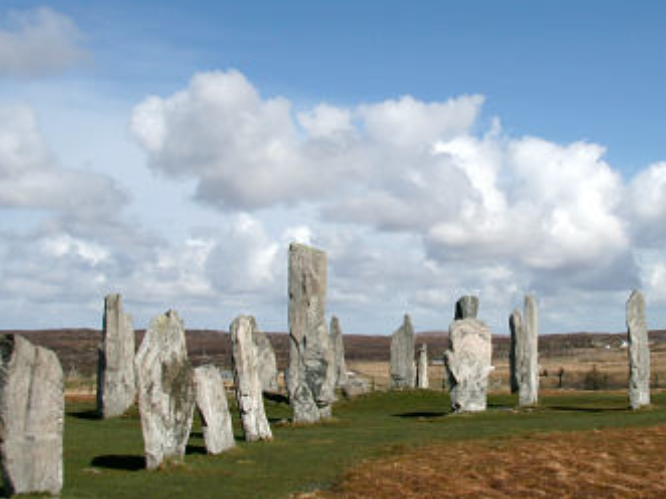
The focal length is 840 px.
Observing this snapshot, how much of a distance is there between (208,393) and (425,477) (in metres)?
5.43

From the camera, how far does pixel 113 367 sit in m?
28.2

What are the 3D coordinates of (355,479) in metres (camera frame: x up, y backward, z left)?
(-4.16, -15.13, -0.41)

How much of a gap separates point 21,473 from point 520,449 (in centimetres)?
1005

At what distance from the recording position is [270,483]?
14915 mm

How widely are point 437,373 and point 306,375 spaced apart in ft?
134

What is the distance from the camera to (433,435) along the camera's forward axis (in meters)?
21.1

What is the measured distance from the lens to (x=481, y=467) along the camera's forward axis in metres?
16.3

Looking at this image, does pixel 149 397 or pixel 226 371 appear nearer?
pixel 149 397

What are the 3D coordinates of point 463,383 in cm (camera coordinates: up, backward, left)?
(-440, -2713, -429)

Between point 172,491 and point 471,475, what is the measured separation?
17.9 feet

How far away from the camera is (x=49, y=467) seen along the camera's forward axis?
541 inches

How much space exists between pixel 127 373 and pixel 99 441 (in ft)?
26.2

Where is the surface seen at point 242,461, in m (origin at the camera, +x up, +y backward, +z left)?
(-4.35, -17.47, 1.82)

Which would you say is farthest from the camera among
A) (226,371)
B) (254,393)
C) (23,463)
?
(226,371)

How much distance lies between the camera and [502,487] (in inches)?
579

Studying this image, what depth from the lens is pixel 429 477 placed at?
15396 millimetres

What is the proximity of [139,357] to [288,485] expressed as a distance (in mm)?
4143

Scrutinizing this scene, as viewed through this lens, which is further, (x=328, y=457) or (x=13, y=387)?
(x=328, y=457)

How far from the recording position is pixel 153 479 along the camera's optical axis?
50.0 feet

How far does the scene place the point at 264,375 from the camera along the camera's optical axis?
3117 cm

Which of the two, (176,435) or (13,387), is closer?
(13,387)

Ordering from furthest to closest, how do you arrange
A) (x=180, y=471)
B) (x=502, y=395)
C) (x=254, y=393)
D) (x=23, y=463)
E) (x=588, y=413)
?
1. (x=502, y=395)
2. (x=588, y=413)
3. (x=254, y=393)
4. (x=180, y=471)
5. (x=23, y=463)
